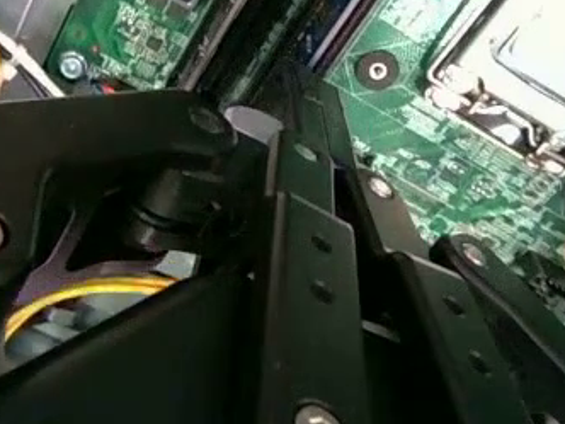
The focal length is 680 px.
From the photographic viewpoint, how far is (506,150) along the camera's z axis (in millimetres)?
198

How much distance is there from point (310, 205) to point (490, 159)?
4.50 inches

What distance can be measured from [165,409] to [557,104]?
15.4 cm

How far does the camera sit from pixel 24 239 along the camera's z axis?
0.249ft

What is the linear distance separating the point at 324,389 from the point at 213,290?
0.022 meters

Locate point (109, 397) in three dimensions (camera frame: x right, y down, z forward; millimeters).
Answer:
(-17, 18, 67)

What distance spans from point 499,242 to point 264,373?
16.5 centimetres

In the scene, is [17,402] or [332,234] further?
[332,234]

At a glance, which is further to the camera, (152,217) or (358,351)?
(152,217)

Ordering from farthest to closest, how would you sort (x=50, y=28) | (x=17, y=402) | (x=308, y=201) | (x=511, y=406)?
(x=50, y=28) → (x=308, y=201) → (x=511, y=406) → (x=17, y=402)

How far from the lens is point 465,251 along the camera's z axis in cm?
12.7

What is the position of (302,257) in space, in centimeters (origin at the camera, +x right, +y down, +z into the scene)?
(0.3, 0.6, 9.1)

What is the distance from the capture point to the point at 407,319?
0.321 ft

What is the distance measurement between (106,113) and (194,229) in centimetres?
2.5

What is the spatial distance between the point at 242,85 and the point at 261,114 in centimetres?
4.5

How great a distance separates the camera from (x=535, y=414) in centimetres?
10.9

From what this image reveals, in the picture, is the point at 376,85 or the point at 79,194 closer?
the point at 79,194

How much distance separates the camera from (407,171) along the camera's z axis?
20.5 cm

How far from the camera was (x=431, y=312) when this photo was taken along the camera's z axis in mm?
95

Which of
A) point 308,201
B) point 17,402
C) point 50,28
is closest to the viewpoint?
point 17,402

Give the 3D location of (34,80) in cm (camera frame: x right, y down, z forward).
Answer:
(-6.8, -3.6, 17.9)

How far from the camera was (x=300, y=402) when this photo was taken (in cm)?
6.9

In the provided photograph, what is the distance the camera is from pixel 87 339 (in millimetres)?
73
